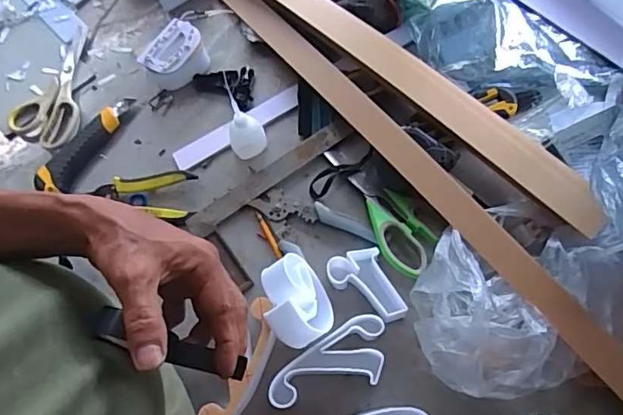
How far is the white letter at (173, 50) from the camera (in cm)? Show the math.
Opposite edges: (146, 73), (200, 33)
Actual size ~ 9.0 cm
Apparent size = sqrt((200 - 146)**2 + (73 - 33)**2) = 67 px
Focal length ~ 500 px
Depth = focal length * actual size / apparent size = 500 * 9.0 / 67 = 67.2 cm
